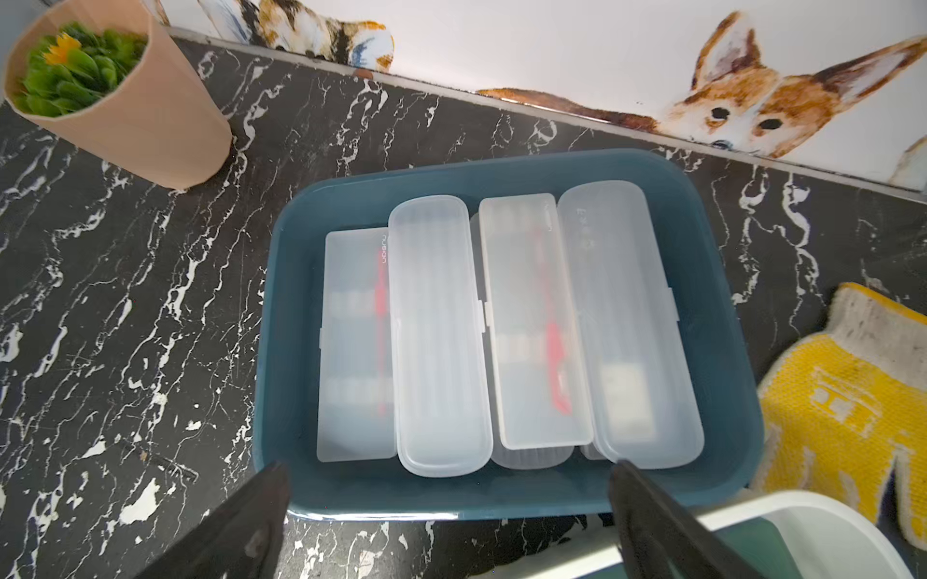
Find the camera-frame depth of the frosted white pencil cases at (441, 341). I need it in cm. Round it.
Maybe 27 centimeters.
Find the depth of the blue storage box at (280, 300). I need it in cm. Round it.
Maybe 27 centimeters.
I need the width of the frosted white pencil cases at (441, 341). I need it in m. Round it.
About 0.08 meters, judging by the image.
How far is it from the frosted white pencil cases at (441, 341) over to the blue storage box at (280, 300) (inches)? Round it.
roughly 5 inches
